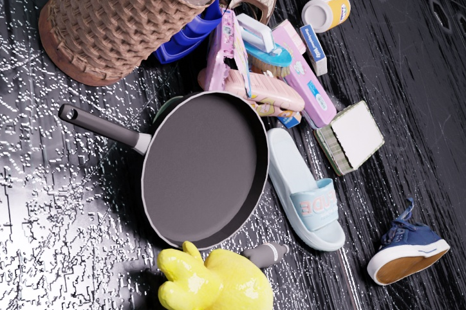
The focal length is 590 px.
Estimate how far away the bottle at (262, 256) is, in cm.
92.3
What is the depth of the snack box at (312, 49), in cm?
126.8
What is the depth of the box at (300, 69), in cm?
115.7
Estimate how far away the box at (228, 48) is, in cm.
96.9
